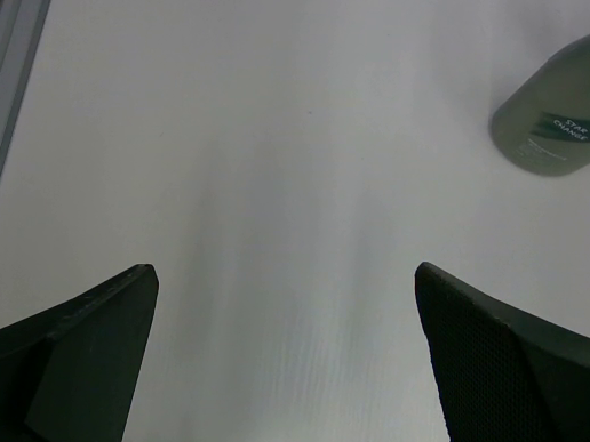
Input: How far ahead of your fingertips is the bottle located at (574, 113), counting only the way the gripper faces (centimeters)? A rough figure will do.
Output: 17 cm
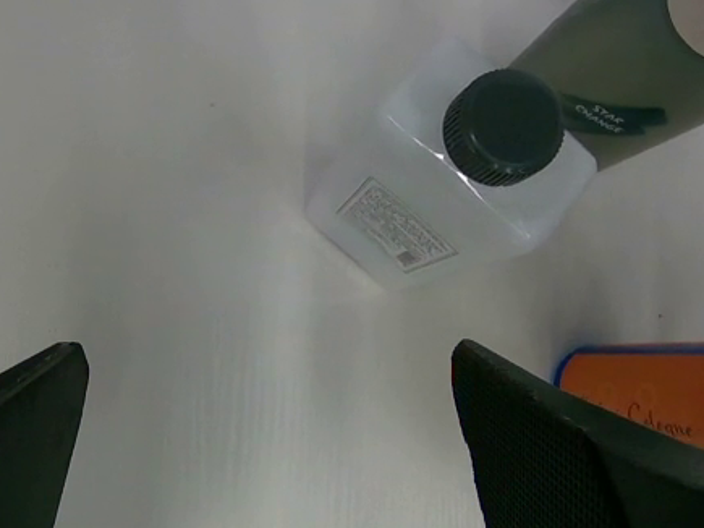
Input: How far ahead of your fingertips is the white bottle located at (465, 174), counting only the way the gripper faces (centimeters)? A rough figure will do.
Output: 8 cm
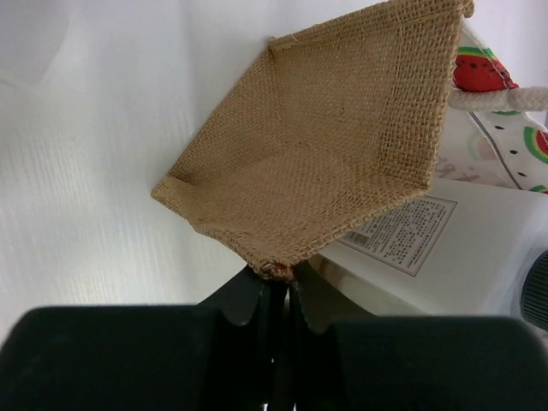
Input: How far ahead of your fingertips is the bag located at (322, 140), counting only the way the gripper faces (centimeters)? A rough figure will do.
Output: 5 cm
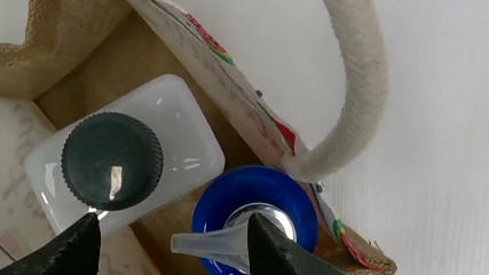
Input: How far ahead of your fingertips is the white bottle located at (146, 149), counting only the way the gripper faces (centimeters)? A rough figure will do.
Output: 2 cm
